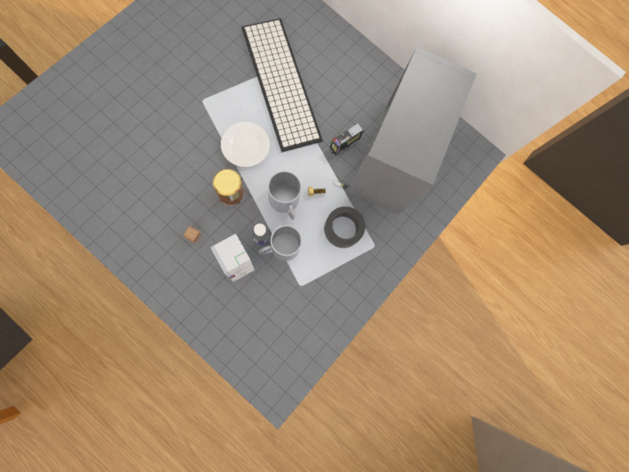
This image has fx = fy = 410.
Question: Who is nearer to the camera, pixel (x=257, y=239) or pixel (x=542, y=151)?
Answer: pixel (x=257, y=239)

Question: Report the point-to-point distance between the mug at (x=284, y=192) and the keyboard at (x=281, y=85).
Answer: 33.8cm

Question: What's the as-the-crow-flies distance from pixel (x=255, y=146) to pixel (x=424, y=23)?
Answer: 58.1cm

